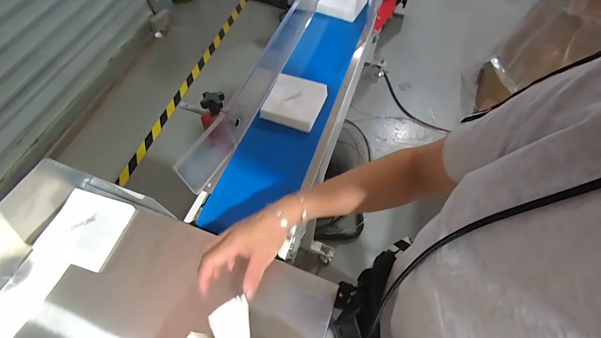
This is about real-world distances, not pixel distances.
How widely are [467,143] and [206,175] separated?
1.391ft

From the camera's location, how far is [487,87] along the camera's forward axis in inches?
61.21

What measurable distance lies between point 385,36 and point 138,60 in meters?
1.705

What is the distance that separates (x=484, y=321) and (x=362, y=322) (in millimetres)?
286

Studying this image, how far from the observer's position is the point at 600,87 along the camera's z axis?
0.177 m

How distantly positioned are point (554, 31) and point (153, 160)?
2.140m

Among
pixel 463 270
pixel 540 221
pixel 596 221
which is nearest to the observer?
pixel 596 221

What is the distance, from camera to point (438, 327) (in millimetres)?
227

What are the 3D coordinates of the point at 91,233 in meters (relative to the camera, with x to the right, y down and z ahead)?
(-0.361, 0.110, 0.474)

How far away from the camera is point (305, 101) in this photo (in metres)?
0.613

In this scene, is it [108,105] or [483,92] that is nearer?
[483,92]

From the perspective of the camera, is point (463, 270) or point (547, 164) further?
point (463, 270)

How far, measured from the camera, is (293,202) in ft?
1.266

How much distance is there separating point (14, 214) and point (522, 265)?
0.646m

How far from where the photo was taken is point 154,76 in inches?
75.37

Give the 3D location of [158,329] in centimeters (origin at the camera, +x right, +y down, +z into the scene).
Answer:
(-21.9, 24.7, 42.5)

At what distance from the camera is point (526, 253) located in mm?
184

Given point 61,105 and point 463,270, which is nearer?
point 463,270

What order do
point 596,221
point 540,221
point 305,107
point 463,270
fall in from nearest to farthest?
point 596,221, point 540,221, point 463,270, point 305,107

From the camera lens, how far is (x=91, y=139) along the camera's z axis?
1795 millimetres

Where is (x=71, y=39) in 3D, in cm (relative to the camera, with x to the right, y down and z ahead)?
(-132.8, -75.4, 160.0)

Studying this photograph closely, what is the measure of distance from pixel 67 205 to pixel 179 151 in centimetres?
123.8

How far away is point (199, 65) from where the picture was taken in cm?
195.2
